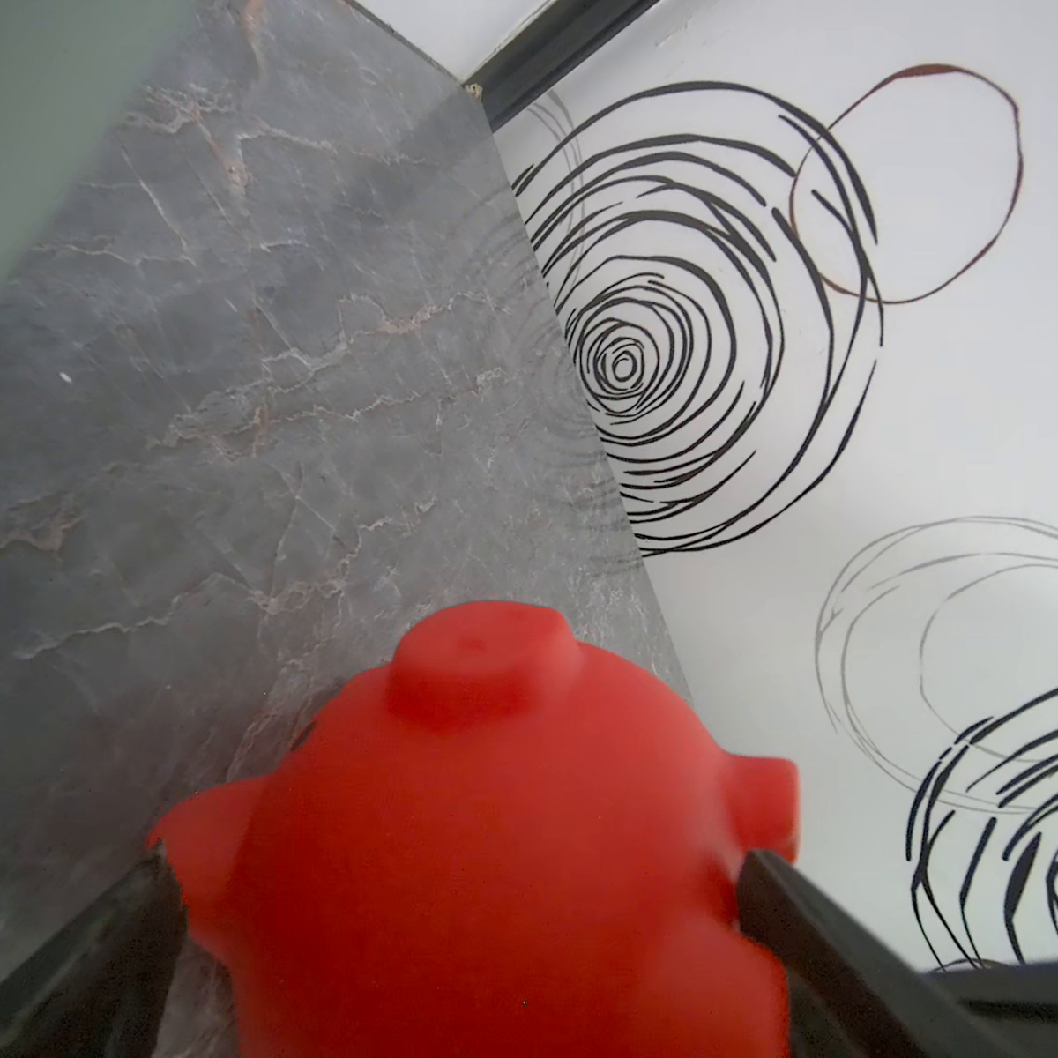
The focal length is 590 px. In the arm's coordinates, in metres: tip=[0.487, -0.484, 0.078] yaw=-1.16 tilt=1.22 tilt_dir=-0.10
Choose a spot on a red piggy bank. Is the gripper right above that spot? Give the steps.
Red piggy bank: at (467, 887)
Where the gripper would land: (453, 870)
Offset right in the image ≈ -0.014 m (measured in the arm's xy plane; from this camera angle, the point appears right of the landing spot)
Offset up in the image ≈ -0.002 m
Image right, in the arm's axes = (cos(yaw), sin(yaw)) = (cos(-1.16), sin(-1.16)) = (0.399, -0.917)
Image up, in the arm's axes = (-sin(yaw), cos(yaw)) = (0.917, 0.399)
Move = offset right × image right + offset up × image up = -0.014 × (0.399, -0.917) + (-0.002) × (0.917, 0.399) = (-0.007, 0.012) m
Goal = tip + move = (0.487, -0.484) + (-0.007, 0.012) = (0.480, -0.472) m
Length of the move = √((-0.007)² + 0.012²) = 0.014 m
Lined up (within 0.02 m)? 0.014 < 0.02, so yes
